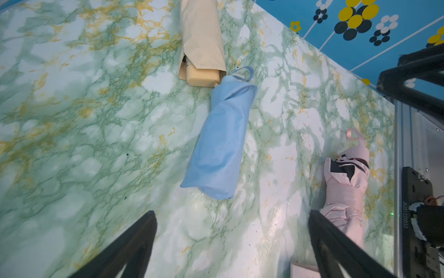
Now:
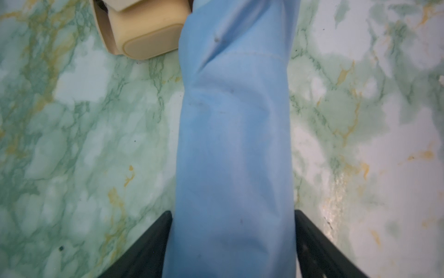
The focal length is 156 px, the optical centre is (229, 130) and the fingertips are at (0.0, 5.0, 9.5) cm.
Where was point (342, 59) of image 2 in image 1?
[270, 115]
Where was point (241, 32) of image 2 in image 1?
[238, 94]
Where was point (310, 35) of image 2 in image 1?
[261, 102]
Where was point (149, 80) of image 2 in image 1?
[191, 94]
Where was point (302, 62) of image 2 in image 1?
[255, 111]
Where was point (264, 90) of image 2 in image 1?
[241, 113]
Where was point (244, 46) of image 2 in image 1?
[239, 98]
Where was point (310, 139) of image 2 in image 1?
[253, 140]
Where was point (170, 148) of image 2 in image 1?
[194, 126]
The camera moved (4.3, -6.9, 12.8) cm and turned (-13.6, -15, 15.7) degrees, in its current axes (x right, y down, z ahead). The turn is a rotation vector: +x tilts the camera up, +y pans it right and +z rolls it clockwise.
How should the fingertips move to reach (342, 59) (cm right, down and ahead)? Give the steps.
In image 1: (270, 115)
Lens distortion: small
With the camera's turn undone = (270, 115) rotated by (13.6, 15, -15.7) degrees = (310, 53)
Shift in x = 310 - 342 = -32 px
Pixels from centre = 310 - 229 = 81 px
Depth = (focal length * move right - pixels from centre * move ahead) / shift = (156 * 4.3 - 81 * 12.8) / (-32) = (670.8 - 1036.8) / (-32) = -366 / (-32) = 11.4 cm
Right of the camera ~ 8.2 cm
Down from the camera ~ -4.9 cm
From the fingertips = (right, down, depth) - fingertips = (8.2, -4.9, 11.4) - (0.0, 5.0, 9.5) = (8.2, -9.9, 1.9) cm
Between the fingers? no
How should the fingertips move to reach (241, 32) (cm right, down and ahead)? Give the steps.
In image 1: (238, 94)
Lens distortion: small, but non-square pixels can throw off triangulation
Estimated depth ~ 7.9 cm
Right of the camera ~ 0.6 cm
Down from the camera ~ -4.6 cm
From the fingertips = (right, down, depth) - fingertips = (0.6, -4.6, 7.9) - (0.0, 5.0, 9.5) = (0.6, -9.6, -1.6) cm
Between the fingers? no
